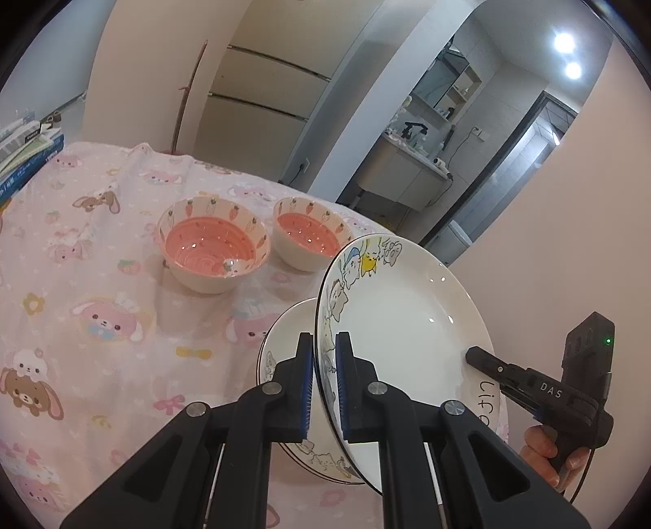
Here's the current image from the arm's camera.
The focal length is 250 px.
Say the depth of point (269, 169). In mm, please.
1261 mm
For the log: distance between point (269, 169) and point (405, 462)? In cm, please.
140.2 cm
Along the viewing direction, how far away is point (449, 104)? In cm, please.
162.0 cm
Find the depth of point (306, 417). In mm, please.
70 mm
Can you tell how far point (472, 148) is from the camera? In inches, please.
67.9 in
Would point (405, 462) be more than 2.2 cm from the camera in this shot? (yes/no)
yes
